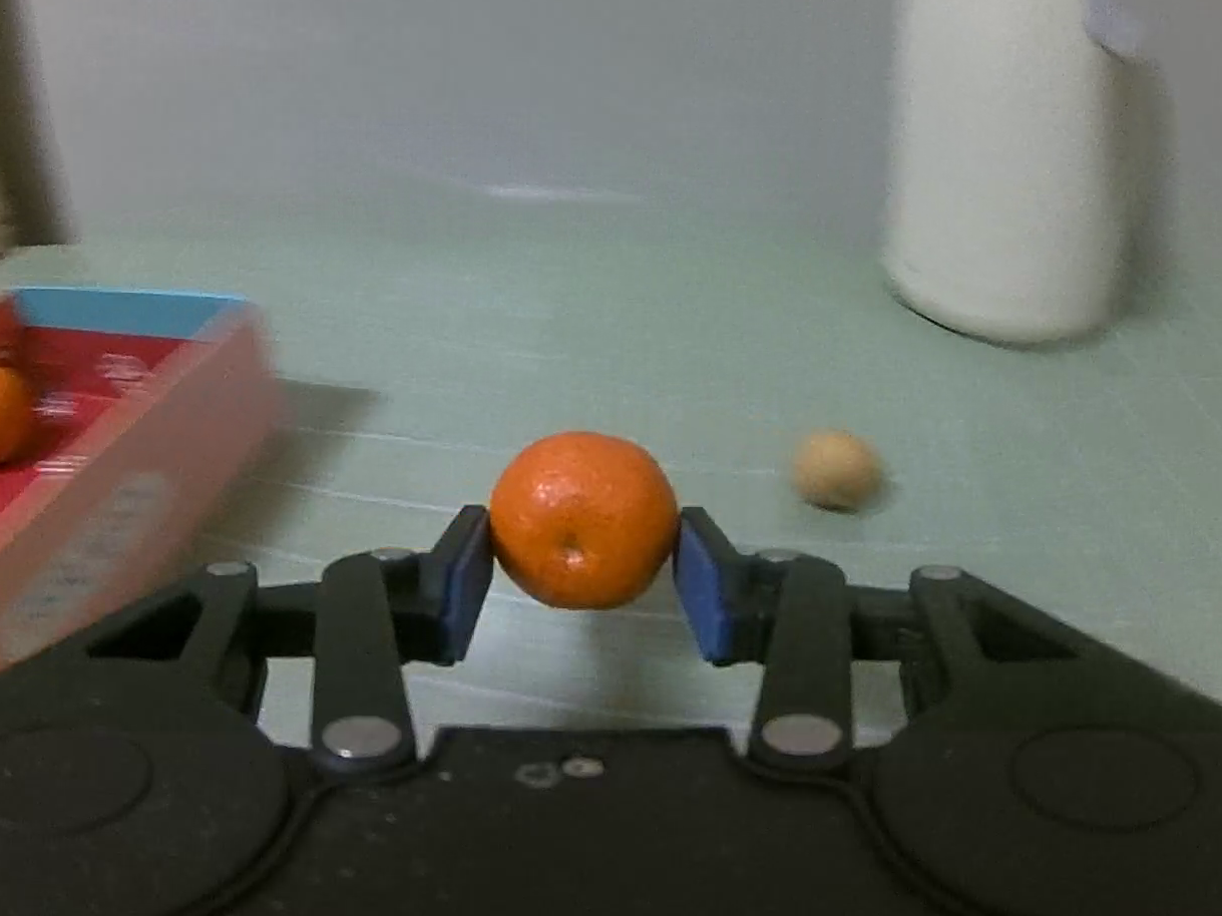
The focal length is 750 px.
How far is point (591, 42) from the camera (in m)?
0.432
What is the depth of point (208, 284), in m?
0.442
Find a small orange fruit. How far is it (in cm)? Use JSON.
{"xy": [582, 508], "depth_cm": 12.1}
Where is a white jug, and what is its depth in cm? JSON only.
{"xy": [1016, 20], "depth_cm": 24.8}
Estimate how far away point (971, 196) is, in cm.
29.6
